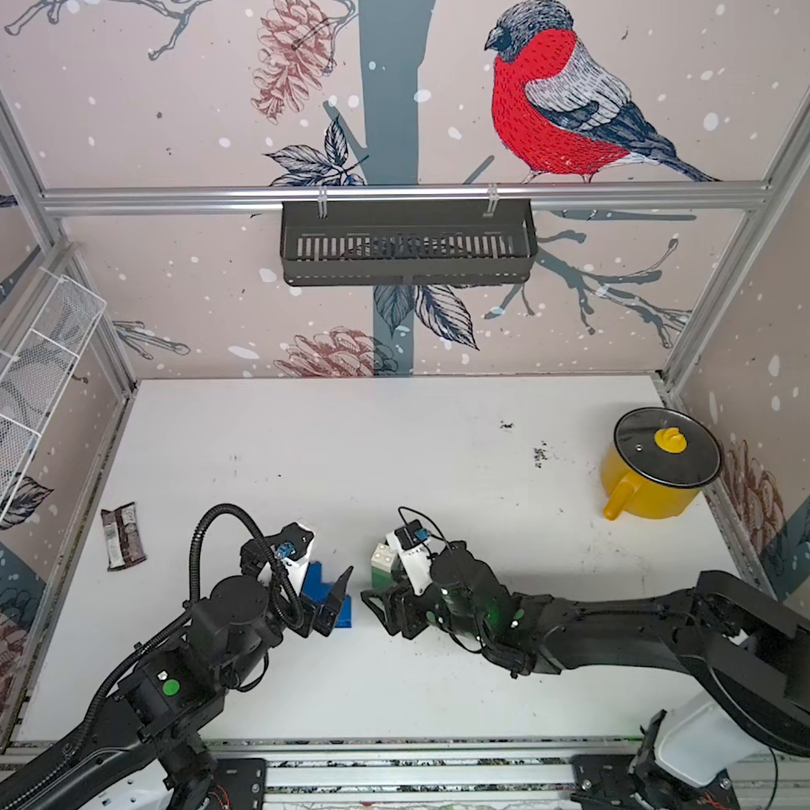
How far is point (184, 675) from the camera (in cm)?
58.9
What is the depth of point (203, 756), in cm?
66.3
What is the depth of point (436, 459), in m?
1.10
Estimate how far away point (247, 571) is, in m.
0.68
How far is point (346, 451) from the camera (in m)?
1.11
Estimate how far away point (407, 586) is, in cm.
76.5
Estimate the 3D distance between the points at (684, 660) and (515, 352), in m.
0.84
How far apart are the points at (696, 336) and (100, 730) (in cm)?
119.8
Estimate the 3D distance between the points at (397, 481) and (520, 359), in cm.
41.1
